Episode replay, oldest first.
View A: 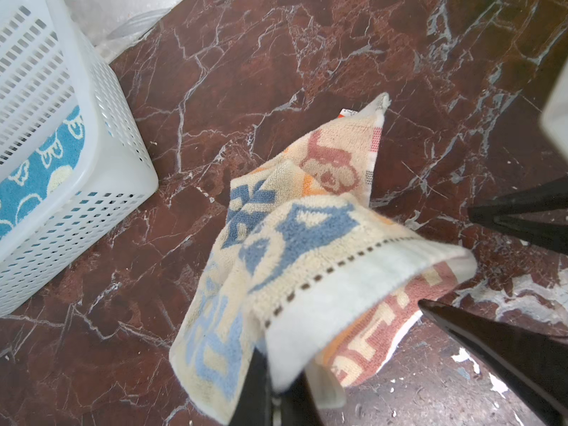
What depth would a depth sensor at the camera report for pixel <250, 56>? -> Close to 26.8 centimeters.
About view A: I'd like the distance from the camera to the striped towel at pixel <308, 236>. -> Depth: 8.9 centimeters.
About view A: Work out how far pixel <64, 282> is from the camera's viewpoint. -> Close to 29.6 centimeters.
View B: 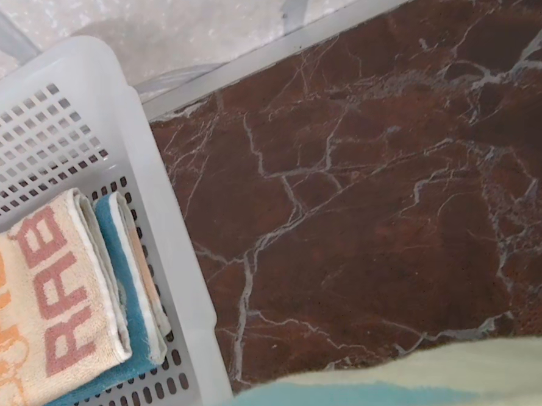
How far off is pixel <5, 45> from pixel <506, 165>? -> Straight line: 35.1 centimeters.
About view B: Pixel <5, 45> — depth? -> Its depth is about 27.7 centimeters.
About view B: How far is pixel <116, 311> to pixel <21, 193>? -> ~14.6 centimeters
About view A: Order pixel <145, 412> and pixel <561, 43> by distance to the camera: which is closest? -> That's pixel <561, 43>.
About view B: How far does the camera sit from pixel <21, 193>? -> Roughly 31.7 centimeters from the viewpoint.
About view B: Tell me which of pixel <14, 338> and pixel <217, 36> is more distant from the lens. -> Pixel <217, 36> is further away.
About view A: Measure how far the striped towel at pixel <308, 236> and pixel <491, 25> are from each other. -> Looks like 25.2 centimeters.
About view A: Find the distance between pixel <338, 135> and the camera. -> Roughly 19.3 centimeters.
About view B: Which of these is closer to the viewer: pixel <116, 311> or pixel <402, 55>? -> Pixel <116, 311>, it seems.
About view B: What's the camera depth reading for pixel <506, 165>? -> Around 30.7 centimeters.
